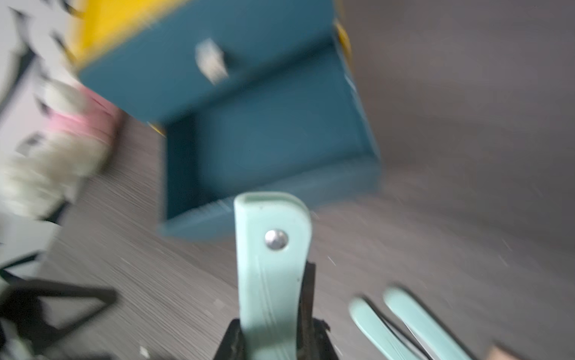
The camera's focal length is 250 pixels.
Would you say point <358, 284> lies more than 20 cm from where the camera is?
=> Yes.
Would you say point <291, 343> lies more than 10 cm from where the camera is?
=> No.
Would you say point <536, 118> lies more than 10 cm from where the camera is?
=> Yes.
